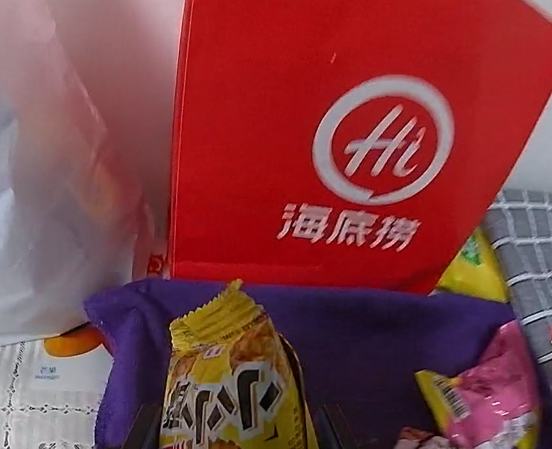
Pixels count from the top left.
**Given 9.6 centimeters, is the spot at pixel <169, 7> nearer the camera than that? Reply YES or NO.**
NO

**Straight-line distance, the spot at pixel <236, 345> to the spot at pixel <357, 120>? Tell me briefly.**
About 14.8 centimeters.

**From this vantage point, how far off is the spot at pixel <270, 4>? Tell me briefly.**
15.7 centimeters or so.

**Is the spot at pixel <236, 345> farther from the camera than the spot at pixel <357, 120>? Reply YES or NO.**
NO

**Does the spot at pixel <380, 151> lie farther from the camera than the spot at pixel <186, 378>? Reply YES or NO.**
YES

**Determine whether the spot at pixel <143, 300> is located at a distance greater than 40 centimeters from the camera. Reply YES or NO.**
NO

